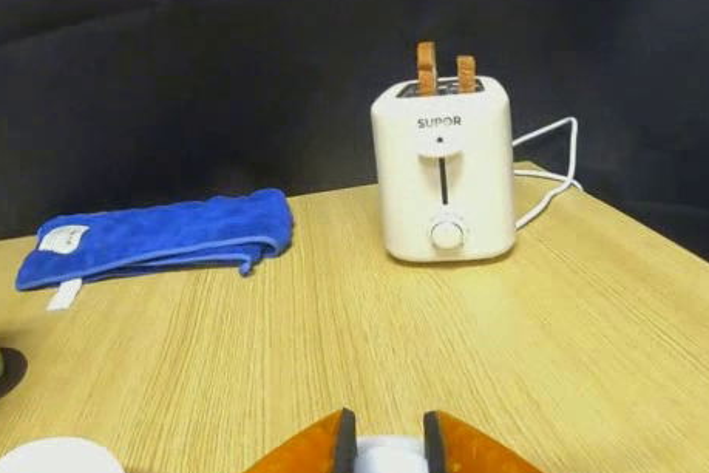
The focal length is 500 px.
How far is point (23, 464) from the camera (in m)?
0.153
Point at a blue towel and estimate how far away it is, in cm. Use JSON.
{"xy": [224, 231], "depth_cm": 55.8}
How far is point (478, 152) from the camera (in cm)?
42.4
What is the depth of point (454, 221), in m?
0.445
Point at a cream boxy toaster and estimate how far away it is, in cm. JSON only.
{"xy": [444, 153], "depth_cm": 42.2}
